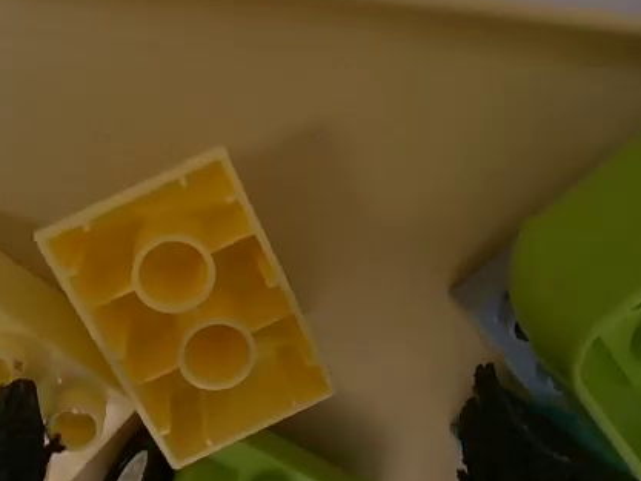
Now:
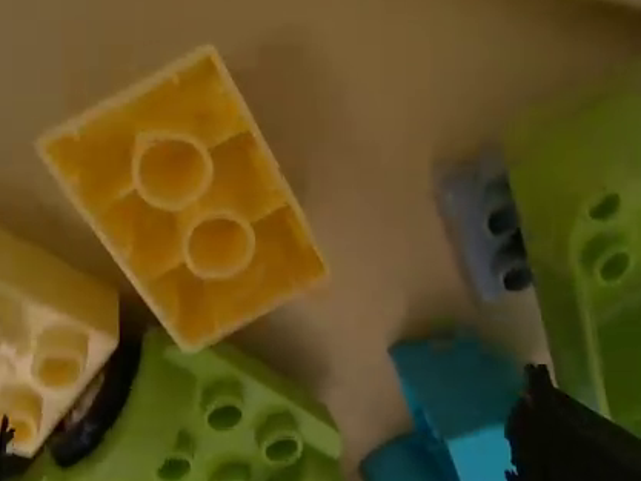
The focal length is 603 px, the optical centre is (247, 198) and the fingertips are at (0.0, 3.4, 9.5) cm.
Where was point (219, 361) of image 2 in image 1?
[259, 454]
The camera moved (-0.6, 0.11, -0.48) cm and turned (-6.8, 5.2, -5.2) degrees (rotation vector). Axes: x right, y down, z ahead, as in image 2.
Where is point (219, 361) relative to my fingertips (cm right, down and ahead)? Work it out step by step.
Same point in image 1: (259, 454)
Lens distortion: small
Corrected for the turn = (259, 454) rotated by (6.8, -5.2, 5.2) degrees = (186, 372)
Disparity in x = 186 - 219 = -33 px
Pixels from centre = 186 - 247 = -61 px
Depth = (focal length * move right - pixels from centre * move ahead) / disparity = (603 * (-0.6) - (-61) * (-0.48)) / (-33) = (-361.8 - 29.28) / (-33) = -391.08 / (-33) = 11.9 cm
Right of the camera = (x - centre x) * depth / focal length = (219 - 247) * 11.9 / 603 = -0.6 cm
Down from the camera = (y - centre y) * depth / focal length = (361 - 198) * 11.9 / 603 = 3.2 cm
From the fingertips = (right, down, depth) - fingertips = (-0.6, 3.2, 11.9) - (0.0, 3.4, 9.5) = (-0.6, -0.2, 2.4) cm
Between the fingers? no
